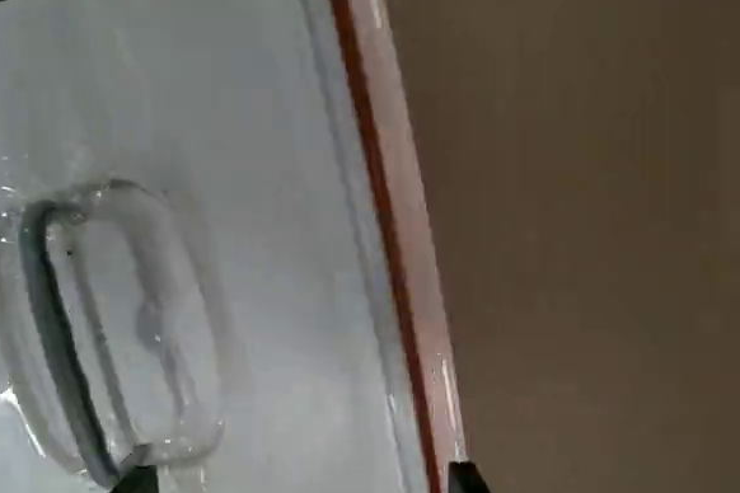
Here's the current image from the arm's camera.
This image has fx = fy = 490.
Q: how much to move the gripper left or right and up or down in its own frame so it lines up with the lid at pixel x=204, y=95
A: It's 41 millimetres left and 126 millimetres up in the gripper's frame.
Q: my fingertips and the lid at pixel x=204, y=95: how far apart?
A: 140 millimetres in a straight line.
